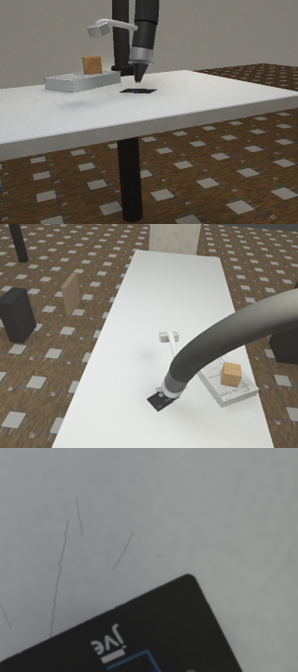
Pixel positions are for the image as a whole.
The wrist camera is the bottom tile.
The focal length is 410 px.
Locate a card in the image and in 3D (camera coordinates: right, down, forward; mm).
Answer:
(127, 670), at (-8, 43, 157)

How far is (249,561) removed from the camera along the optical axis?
0.472 feet

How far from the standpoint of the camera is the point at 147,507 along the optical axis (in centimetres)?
14.2

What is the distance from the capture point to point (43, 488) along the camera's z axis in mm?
143

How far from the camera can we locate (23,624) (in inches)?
6.17

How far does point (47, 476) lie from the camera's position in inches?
5.59

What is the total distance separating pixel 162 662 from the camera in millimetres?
155
